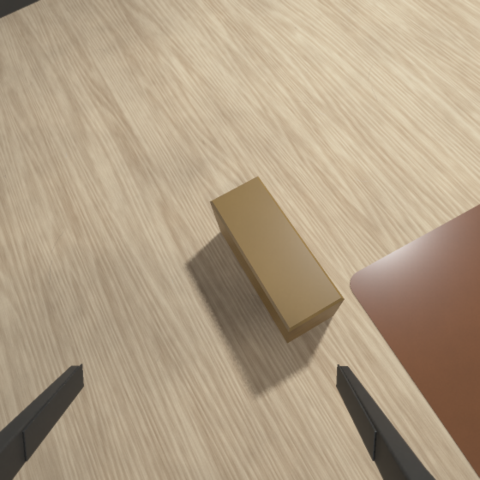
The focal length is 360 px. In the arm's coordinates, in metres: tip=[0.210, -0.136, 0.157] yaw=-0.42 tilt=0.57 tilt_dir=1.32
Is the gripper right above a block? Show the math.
Block: at (276, 260)
Spot straight below the gripper: (236, 383)
Offset right in the picture ≈ 0.027 m
Offset up in the picture ≈ 0.064 m
Picture right, in the arm's axes = (cos(yaw), sin(yaw)) = (cos(-0.42), sin(-0.42)) = (0.913, -0.408)
Picture up, in the arm's axes = (-sin(yaw), cos(yaw)) = (0.408, 0.913)
Move = offset right × picture right + offset up × picture up = 0.027 × (0.913, -0.408) + 0.064 × (0.408, 0.913) = (0.051, 0.047) m
Goal = tip + move = (0.210, -0.136) + (0.051, 0.047) = (0.261, -0.089) m
Length of the move = √(0.051² + 0.047²) = 0.069 m
Lined up (within 0.02 m)? 0.069 ≥ 0.02, so no
